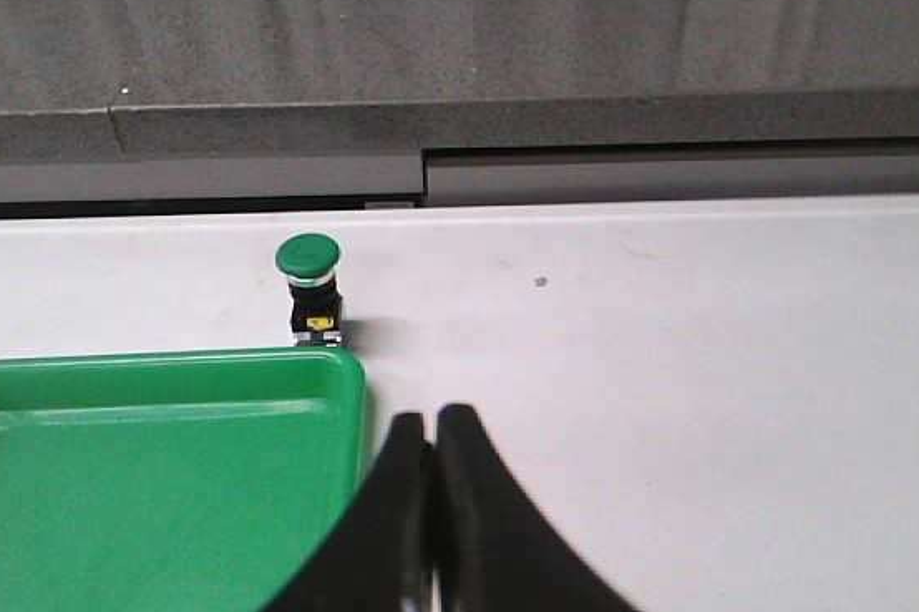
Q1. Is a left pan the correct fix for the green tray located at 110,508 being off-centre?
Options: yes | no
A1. yes

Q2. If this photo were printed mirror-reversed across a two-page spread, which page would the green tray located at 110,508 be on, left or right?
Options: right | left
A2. right

